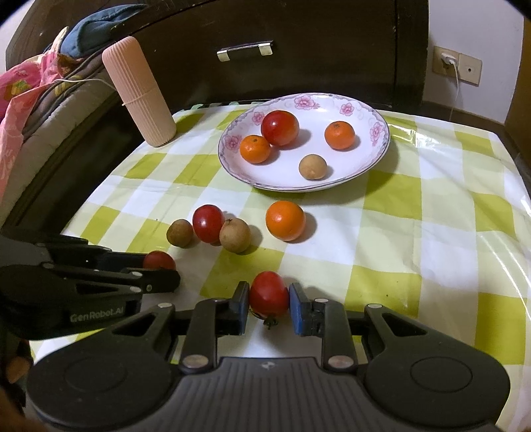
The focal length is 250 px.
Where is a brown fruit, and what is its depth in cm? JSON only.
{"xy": [235, 234], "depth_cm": 19.9}
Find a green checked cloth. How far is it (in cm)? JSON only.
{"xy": [428, 236], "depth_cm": 17.7}
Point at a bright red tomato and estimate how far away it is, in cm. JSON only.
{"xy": [157, 258], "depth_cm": 19.1}
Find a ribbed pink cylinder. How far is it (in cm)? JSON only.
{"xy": [124, 60], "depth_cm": 23.7}
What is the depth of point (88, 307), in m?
0.090
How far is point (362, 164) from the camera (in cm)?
22.1
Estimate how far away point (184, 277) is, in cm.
21.1
